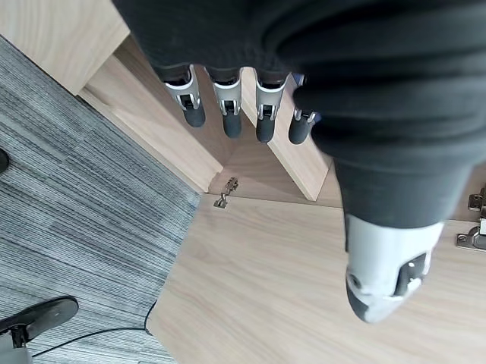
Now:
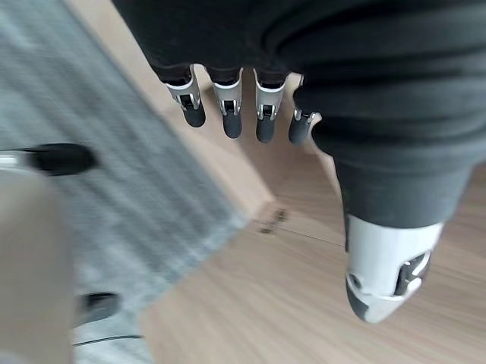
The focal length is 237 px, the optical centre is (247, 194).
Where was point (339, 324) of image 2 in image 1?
[290, 274]
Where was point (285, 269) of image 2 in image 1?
[241, 235]
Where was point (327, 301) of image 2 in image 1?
[279, 256]
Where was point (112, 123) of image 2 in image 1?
[18, 113]
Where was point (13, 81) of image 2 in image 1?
out of view
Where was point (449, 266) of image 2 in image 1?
hidden
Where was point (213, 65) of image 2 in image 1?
on the gripper
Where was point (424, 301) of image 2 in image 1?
hidden
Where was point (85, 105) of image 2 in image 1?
out of view
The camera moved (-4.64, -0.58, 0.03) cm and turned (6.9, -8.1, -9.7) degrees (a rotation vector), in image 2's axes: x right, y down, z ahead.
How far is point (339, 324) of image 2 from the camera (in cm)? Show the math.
Same point in image 1: (290, 274)
Lens distortion: small
Corrected for the turn = (290, 274) rotated by (-6.9, 8.1, 9.7) degrees = (311, 320)
Disparity in x = 311 - 339 = -28 px
Pixels from centre = 311 - 247 = 64 px
Depth = (focal length * move right - pixels from centre * move ahead) / disparity = (237 * (-4.64) - 64 * 0.03) / (-28) = (-1099.68 - 1.92) / (-28) = -1101.6 / (-28) = 39.3 cm
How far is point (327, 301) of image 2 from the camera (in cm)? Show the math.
Same point in image 1: (279, 256)
Lens distortion: small
Corrected for the turn = (279, 256) rotated by (-6.9, 8.1, 9.7) degrees = (302, 298)
Disparity in x = 302 - 327 = -25 px
Pixels from centre = 302 - 247 = 55 px
Depth = (focal length * move right - pixels from centre * move ahead) / disparity = (237 * (-4.64) - 55 * 0.03) / (-25) = (-1099.68 - 1.65) / (-25) = -1101.33 / (-25) = 44.1 cm
